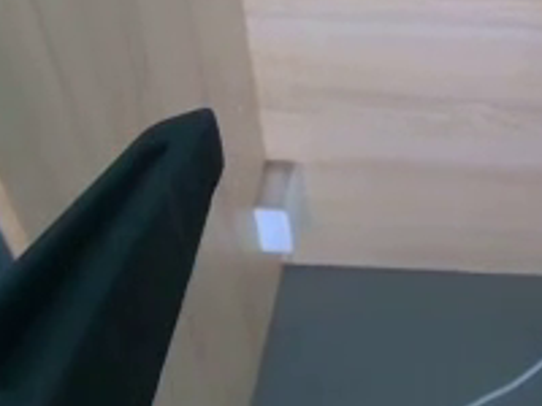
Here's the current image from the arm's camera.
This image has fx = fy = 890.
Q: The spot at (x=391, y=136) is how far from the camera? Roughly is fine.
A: Maybe 1.11 m.
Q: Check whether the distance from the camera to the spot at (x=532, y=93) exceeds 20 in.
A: yes
